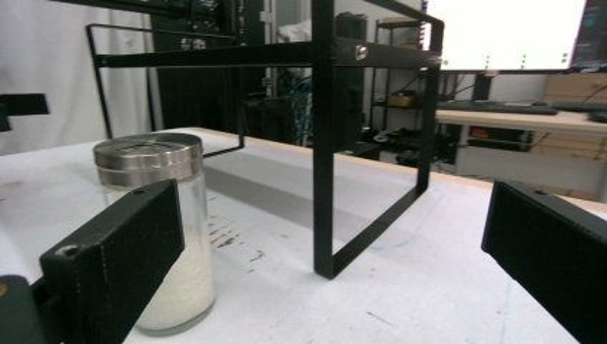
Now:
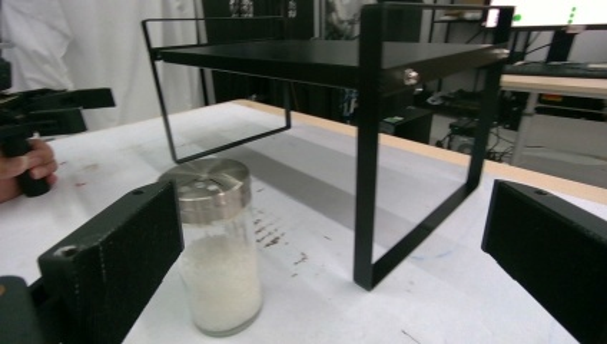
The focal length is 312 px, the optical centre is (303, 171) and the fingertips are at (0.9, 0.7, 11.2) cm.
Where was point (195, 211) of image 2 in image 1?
[139, 170]
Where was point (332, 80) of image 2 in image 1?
[286, 58]
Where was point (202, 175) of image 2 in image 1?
[149, 141]
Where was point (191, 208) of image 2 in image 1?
[134, 166]
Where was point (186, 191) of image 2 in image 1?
[130, 151]
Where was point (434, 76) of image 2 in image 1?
[381, 62]
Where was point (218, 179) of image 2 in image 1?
[167, 144]
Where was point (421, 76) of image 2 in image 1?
[370, 54]
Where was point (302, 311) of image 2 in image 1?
[261, 303]
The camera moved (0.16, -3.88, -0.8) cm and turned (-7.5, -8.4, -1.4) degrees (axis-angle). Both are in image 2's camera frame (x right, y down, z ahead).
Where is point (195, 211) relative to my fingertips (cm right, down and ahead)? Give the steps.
Match in image 1: (139, 170)
Lens distortion: small
With the camera's turn undone = (139, 170) rotated by (7.5, 8.4, 1.4) degrees = (193, 127)
Shift in y = 127 − 211 = -84 px
Pixels from centre = 127 − 171 = -44 px
Depth = (focal length × move down − pixels from centre × move ahead) / shift = (312 × (-3.88) − (-44) × (-0.8)) / (-84) = (-1210.56 − 35.2) / (-84) = -1245.76 / (-84) = 14.8 cm
Right of the camera = (x − centre x) × depth / focal length = (195 − 303) × 14.8 / 312 = -5.1 cm
Down from the camera = (y − centre y) × depth / focal length = (211 − 171) × 14.8 / 312 = 1.9 cm
Offset = (right, down, depth) − fingertips = (-5.1, 1.9, 14.8) − (0.9, 0.7, 11.2) = (-6.0, 1.2, 3.6) cm
Between the fingers? no
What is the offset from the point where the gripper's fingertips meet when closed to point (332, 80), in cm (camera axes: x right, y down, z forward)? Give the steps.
Match in image 1: (286, 58)
Lens distortion: small
With the camera's turn undone = (286, 58) rotated by (7.5, 8.4, 1.4) degrees = (336, 9)
Shift in y = 9 − 80 = -71 px
Pixels from centre = 9 − 171 = -162 px
Depth = (focal length × move down − pixels from centre × move ahead) / shift = (312 × (-3.88) − (-162) × (-0.8)) / (-71) = (-1210.56 − 129.6) / (-71) = -1340.16 / (-71) = 18.9 cm
Right of the camera = (x − centre x) × depth / focal length = (332 − 303) × 18.9 / 312 = 1.8 cm
Down from the camera = (y − centre y) × depth / focal length = (80 − 171) × 18.9 / 312 = -5.5 cm
Offset = (right, down, depth) − fingertips = (1.8, -5.5, 18.9) − (0.9, 0.7, 11.2) = (0.9, -6.2, 7.7) cm
Between the fingers? no
